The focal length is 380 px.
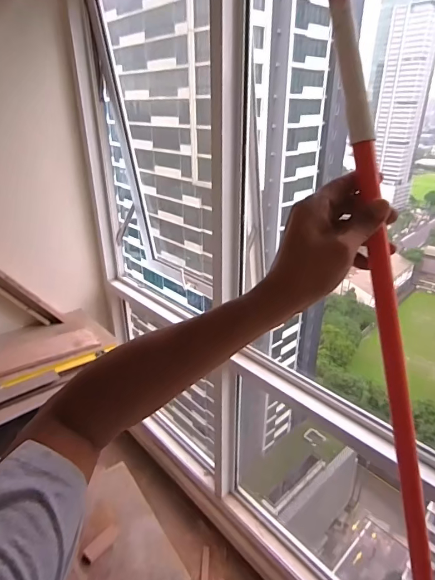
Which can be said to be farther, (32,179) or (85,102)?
(32,179)

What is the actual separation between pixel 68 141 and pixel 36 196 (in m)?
0.299

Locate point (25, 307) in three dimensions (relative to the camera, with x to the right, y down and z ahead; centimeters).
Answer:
(-80.3, 7.3, 157.9)

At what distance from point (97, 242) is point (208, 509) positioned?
52.75 inches

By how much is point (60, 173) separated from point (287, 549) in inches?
73.34

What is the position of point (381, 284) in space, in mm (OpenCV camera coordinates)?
(153, -5, 353)

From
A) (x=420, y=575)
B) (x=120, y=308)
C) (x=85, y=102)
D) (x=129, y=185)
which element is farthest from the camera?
(x=120, y=308)

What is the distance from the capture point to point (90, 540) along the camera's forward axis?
1.240 m

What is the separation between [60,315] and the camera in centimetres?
175.9

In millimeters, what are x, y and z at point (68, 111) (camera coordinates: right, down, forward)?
(-622, -746, 1577)

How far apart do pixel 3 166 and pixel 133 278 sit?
0.739 m

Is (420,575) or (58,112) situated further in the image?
(58,112)

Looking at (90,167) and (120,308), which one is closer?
(90,167)

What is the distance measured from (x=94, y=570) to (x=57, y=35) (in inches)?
71.68

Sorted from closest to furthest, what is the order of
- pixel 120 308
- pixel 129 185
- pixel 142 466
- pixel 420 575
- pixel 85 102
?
pixel 420 575 < pixel 85 102 < pixel 129 185 < pixel 120 308 < pixel 142 466

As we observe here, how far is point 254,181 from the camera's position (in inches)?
47.47

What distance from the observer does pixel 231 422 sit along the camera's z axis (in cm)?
146.8

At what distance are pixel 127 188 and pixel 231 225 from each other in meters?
0.792

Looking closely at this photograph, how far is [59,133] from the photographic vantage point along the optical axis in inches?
65.07

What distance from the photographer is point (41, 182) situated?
5.704 feet

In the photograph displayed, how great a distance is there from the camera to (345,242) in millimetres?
316

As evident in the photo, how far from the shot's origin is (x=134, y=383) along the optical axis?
0.373 m

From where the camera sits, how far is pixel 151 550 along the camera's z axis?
116.8cm
